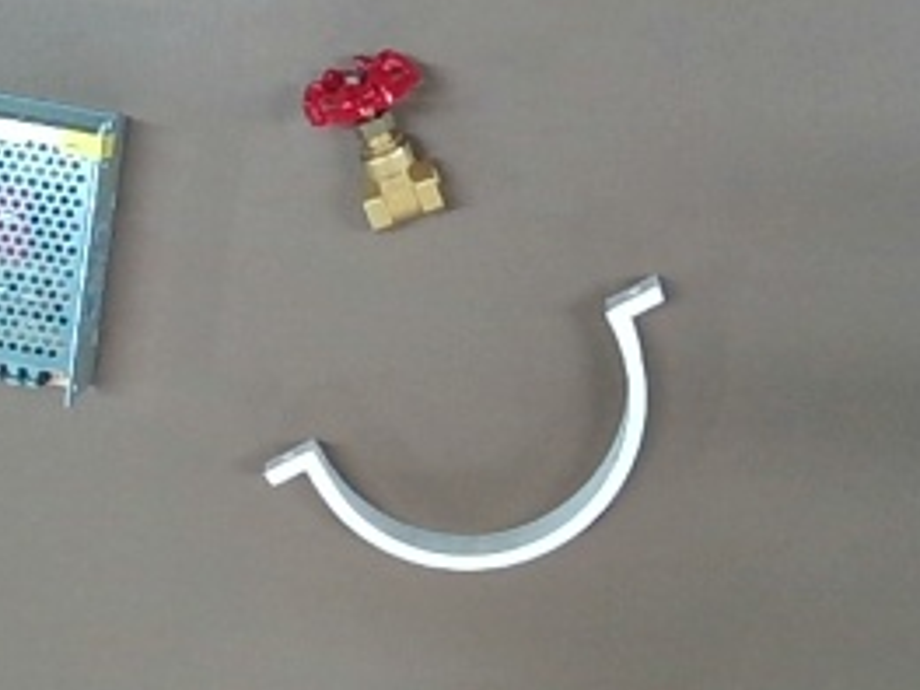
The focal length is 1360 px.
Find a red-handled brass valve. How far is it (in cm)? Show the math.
Location: (358, 96)
Opposite edges: (353, 63), (408, 218)
Size in the image = sqrt((408 - 353)^2 + (218 - 63)^2) = 164 px
True size: about 7.2 cm
Depth = focal length * true size / size in the image = 1360 * 7.2 / 164 = 59.7 cm
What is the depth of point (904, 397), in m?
0.622
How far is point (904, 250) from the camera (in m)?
0.610
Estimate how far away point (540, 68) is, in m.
0.605
